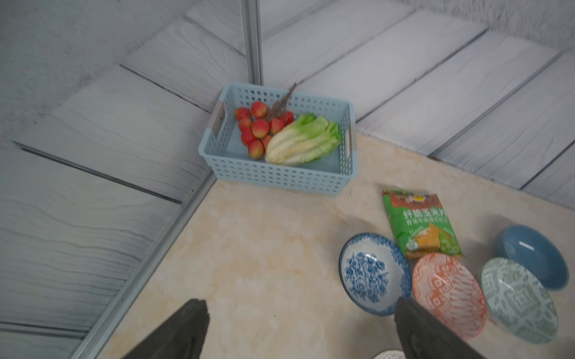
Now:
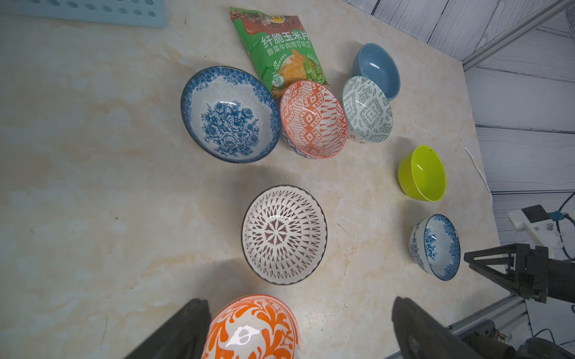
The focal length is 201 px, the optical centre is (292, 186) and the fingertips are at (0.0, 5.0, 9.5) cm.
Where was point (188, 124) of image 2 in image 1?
[340, 267]
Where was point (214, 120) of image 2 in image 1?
[354, 264]
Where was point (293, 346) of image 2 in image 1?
out of view
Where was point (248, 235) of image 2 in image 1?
out of view
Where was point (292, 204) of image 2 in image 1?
out of view
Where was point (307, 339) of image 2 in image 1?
out of view
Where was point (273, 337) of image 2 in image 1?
out of view
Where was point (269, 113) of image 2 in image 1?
[401, 274]
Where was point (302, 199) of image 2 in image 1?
out of view
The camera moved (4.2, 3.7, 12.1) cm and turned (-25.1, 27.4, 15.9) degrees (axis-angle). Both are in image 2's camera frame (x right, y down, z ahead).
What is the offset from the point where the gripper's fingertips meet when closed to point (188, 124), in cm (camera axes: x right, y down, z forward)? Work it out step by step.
Match in image 1: (340, 267)
Lens distortion: small
Corrected for the turn = (340, 267) rotated by (25.1, -27.4, -15.9) degrees = (249, 172)
Shift in x = 249 − 188 = 61 px
Pixels from centre = 249 − 292 = -43 px
Depth = (focal length × move right − pixels from centre × move ahead) / shift = (201 × 4.2 − (-43) × 12.1) / 61 = (844.2 − (-520.3)) / 61 = 1364.5 / 61 = 22.4 cm
Right of the camera ≈ -11.6 cm
Down from the camera ≈ -6.5 cm
Offset = (right, down, depth) − fingertips = (-11.6, -6.5, 22.4) − (0.0, 5.0, 9.5) = (-11.6, -11.5, 12.9) cm
If I closed now, would that point be between the fingertips? no
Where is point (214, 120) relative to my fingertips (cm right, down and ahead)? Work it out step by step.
Match in image 1: (354, 264)
Lens distortion: small, but non-square pixels can throw off triangulation
Depth ≈ 28.4 cm
Right of the camera ≈ -10.9 cm
Down from the camera ≈ -8.7 cm
Offset = (right, down, depth) − fingertips = (-10.9, -8.7, 28.4) − (0.0, 5.0, 9.5) = (-10.9, -13.7, 18.9) cm
If I closed now, would that point be between the fingertips? no
